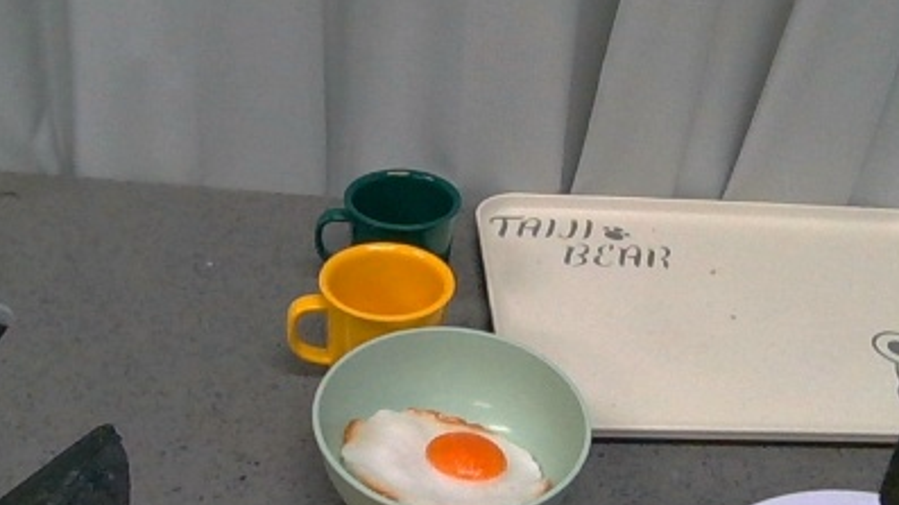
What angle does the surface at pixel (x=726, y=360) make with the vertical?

About 88°

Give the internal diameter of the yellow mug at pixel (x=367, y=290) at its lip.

About 6.8cm

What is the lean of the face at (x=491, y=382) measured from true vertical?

About 28°

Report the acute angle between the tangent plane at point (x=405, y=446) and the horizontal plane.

About 6°

